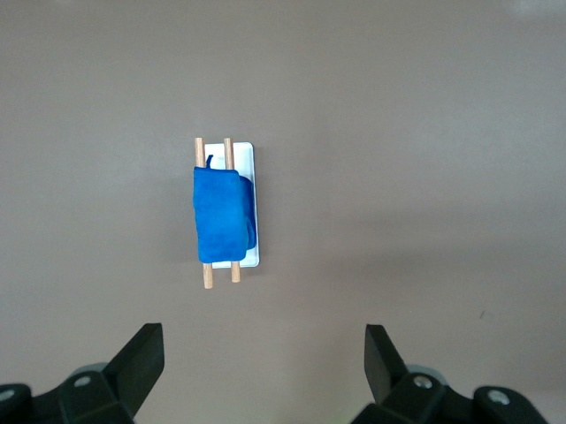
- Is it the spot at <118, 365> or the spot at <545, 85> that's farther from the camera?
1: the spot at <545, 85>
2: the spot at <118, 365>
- 1: the spot at <545, 85>
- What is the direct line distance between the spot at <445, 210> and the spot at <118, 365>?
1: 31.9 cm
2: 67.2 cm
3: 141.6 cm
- 2: 67.2 cm
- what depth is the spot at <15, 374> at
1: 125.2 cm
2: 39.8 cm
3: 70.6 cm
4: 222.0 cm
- 3: 70.6 cm
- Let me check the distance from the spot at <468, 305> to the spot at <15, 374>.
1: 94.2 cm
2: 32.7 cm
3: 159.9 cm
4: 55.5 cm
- 1: 94.2 cm
